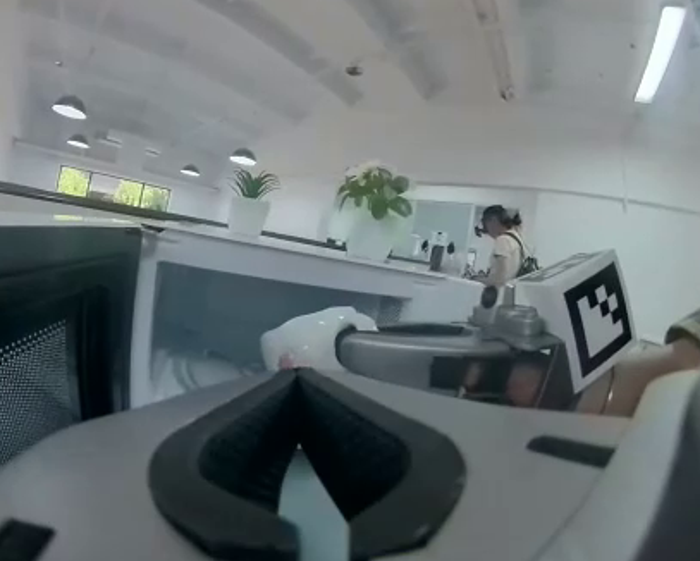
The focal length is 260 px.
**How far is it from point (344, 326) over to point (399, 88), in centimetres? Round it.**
About 425 cm.

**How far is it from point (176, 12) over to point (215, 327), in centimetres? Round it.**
About 391 cm.

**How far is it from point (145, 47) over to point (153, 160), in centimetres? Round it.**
About 255 cm.

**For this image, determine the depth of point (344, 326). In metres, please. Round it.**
Its depth is about 0.19 m.

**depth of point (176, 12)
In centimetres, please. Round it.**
Its depth is about 163 cm.

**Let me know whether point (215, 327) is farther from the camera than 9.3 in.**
Yes

